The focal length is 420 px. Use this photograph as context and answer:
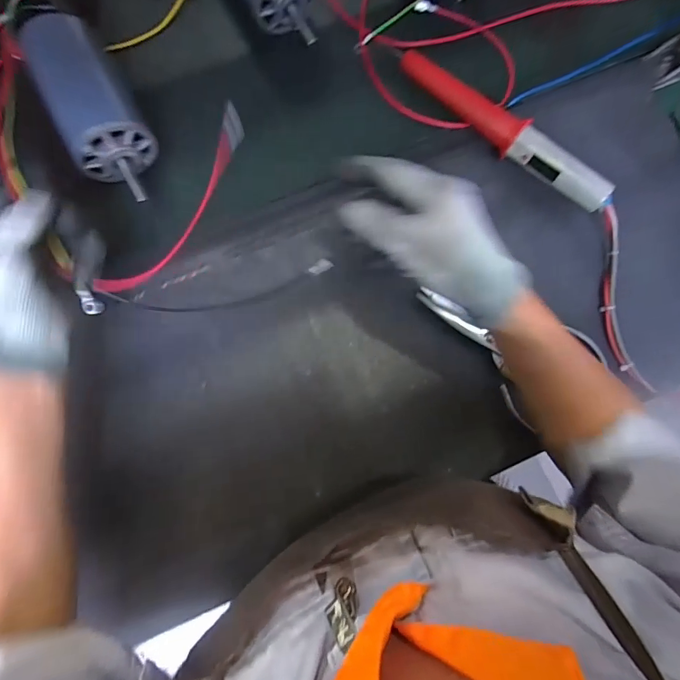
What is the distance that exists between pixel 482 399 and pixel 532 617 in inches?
9.21

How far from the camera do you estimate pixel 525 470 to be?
536 millimetres

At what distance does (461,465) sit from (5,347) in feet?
1.25

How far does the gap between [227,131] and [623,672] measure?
45.6 cm

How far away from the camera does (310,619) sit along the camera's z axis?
0.712 ft

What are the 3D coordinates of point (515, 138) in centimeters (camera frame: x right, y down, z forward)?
(17.8, -20.5, 42.3)

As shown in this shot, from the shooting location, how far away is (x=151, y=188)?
17.35 inches

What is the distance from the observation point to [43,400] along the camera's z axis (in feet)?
0.96

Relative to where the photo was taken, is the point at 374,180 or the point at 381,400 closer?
the point at 374,180

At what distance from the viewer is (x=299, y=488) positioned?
1.346 ft

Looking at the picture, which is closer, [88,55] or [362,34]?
[88,55]

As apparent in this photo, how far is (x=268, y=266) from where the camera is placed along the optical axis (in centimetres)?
42.8

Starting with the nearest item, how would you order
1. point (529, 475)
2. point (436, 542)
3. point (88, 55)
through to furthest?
point (436, 542), point (88, 55), point (529, 475)

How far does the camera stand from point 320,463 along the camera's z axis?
1.357 ft

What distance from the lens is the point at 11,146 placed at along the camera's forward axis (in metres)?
0.34

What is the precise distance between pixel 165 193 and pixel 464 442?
1.308ft

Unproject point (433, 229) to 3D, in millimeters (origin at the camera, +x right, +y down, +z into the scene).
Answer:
(64, -75, 284)

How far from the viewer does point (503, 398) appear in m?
0.41

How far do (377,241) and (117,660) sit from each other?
13.10 inches

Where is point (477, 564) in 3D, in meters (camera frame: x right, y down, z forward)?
(0.072, 0.118, 0.221)

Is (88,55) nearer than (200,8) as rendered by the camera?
Yes

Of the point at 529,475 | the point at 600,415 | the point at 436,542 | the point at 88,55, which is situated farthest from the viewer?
the point at 529,475

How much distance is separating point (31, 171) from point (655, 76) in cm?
69.8
